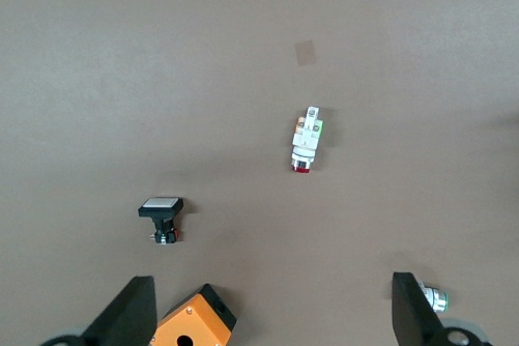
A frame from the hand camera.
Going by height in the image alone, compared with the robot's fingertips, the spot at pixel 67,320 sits lower.
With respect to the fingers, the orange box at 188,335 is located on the left.
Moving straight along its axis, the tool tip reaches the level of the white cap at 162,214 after 35.5cm.
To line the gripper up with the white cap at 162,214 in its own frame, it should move 17.3cm to the left and 7.8cm down.
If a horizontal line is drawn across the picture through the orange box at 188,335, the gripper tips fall above it.
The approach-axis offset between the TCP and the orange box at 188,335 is 32.2cm.
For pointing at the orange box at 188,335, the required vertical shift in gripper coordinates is down.
